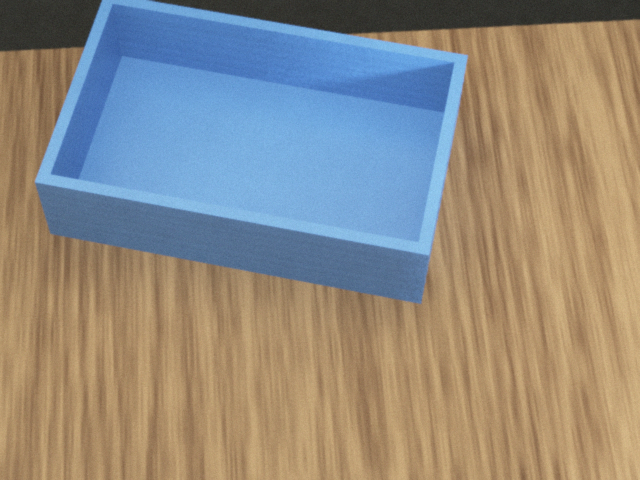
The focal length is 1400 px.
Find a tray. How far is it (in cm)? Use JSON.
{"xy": [255, 147], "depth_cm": 46.3}
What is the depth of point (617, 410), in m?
0.42
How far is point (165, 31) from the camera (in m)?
0.46
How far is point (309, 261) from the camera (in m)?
0.43
